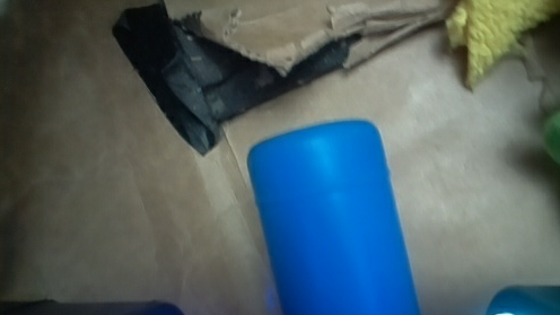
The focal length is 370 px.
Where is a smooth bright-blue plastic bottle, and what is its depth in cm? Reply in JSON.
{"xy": [320, 177], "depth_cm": 8.0}
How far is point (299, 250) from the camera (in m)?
0.083
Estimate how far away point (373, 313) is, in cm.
8.2
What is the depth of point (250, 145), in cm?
11.5
